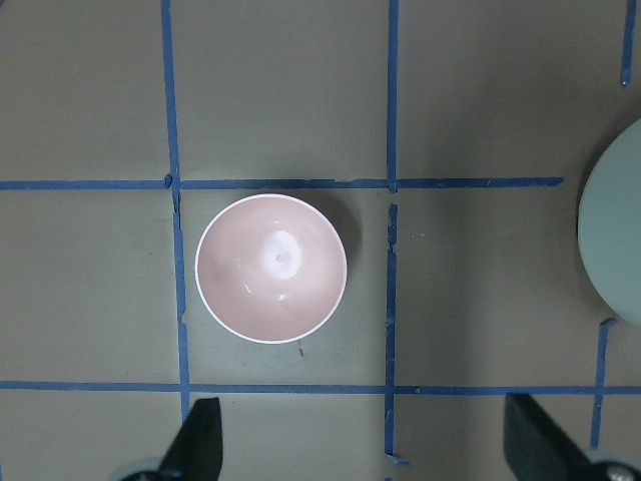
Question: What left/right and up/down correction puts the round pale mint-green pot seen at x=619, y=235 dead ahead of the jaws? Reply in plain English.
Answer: 26.6 cm to the right and 3.2 cm up.

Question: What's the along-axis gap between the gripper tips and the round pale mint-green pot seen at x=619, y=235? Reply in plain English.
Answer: Estimated 28.6 cm.

